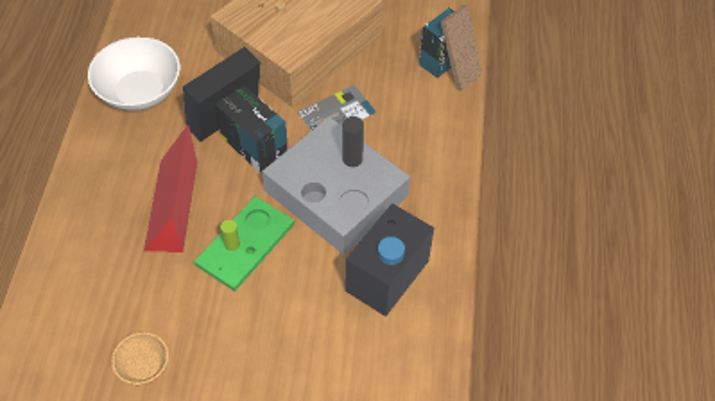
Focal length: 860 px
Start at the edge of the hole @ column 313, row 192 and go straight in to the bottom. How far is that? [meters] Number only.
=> 0.02
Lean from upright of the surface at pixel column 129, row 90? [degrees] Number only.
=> 90
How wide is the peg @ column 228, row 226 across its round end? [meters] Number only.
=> 0.02
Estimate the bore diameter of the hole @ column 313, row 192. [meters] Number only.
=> 0.03
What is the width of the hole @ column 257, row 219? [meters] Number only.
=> 0.03
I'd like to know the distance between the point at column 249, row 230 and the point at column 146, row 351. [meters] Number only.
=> 0.18
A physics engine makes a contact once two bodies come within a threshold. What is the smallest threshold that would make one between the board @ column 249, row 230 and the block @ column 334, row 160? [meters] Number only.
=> 0.01
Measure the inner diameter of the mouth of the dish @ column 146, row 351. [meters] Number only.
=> 0.05
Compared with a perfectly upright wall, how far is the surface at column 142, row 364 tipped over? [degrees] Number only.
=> 90
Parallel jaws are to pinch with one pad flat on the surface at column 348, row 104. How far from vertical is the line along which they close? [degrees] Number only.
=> 0
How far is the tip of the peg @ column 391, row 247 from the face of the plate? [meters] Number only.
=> 0.01
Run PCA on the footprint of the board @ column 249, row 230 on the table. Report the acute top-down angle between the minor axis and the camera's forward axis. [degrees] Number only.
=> 55
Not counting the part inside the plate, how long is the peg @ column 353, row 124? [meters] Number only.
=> 0.06
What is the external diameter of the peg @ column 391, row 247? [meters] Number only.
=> 0.03
